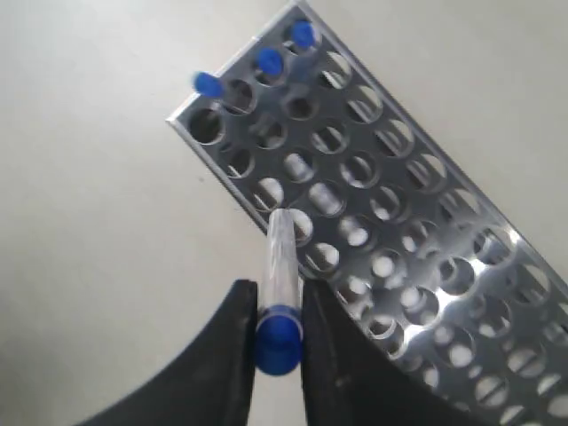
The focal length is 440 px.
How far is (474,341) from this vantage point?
242 millimetres

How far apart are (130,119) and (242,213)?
12.0cm

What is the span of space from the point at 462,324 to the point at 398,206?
0.073 meters

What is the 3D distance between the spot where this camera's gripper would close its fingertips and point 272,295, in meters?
0.007

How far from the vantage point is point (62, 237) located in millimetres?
356

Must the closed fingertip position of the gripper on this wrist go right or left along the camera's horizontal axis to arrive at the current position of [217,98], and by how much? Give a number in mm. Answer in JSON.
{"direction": "left", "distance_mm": 38}

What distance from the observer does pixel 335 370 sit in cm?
7.5

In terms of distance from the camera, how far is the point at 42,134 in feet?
1.190

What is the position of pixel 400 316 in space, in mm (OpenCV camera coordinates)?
(66, 69, 248)

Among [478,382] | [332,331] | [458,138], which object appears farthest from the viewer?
[458,138]

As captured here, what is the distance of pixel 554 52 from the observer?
33.2 cm

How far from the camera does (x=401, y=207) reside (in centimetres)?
25.2

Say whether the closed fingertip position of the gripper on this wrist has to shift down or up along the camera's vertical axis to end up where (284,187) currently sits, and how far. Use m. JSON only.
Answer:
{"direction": "up", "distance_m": 0.036}

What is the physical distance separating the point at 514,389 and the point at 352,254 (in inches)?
4.36

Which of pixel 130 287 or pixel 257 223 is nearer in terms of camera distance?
pixel 257 223

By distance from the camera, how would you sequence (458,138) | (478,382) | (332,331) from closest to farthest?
(332,331) < (478,382) < (458,138)

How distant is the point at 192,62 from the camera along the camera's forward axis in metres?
0.356

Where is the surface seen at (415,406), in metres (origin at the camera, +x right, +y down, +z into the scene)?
(0.019, 0.031, 0.064)

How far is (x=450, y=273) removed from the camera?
0.247 m

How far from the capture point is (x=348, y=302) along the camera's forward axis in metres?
0.253

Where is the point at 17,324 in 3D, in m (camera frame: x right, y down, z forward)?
(-0.214, 0.105, 0.356)

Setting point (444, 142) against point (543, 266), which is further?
point (444, 142)

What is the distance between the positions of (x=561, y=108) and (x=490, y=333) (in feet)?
0.623

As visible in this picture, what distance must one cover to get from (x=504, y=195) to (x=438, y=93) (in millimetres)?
91

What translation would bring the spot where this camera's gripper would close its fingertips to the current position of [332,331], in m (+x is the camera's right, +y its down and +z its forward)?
(0.010, -0.004, -0.032)

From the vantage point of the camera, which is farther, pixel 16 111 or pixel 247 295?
pixel 16 111

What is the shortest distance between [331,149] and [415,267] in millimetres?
83
